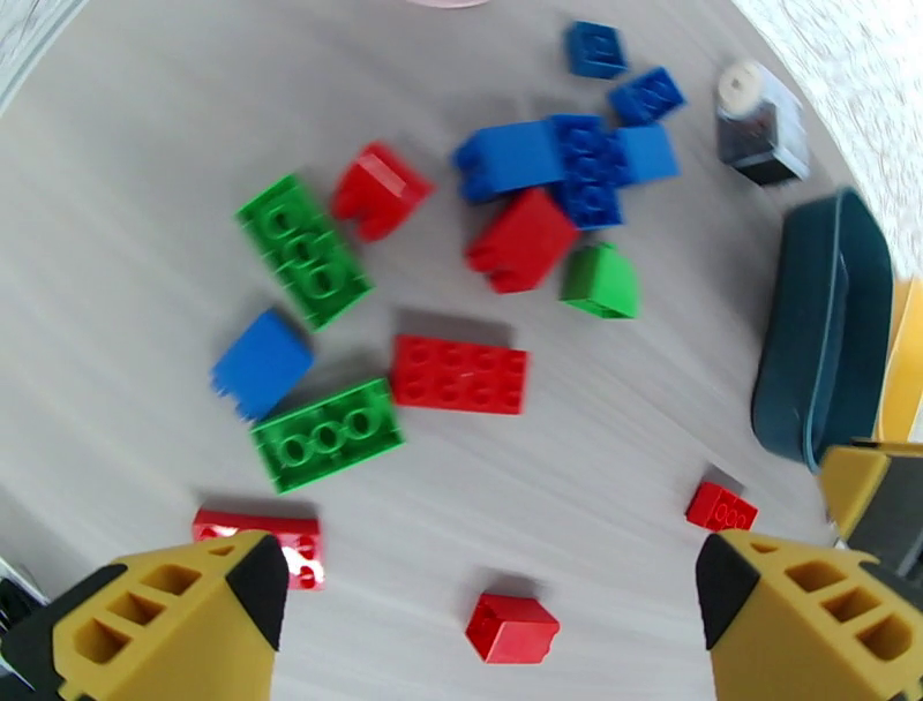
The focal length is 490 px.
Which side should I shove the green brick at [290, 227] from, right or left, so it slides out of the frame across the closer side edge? Right.
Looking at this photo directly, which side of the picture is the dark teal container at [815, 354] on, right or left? Right.
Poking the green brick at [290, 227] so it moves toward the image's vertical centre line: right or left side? Left.
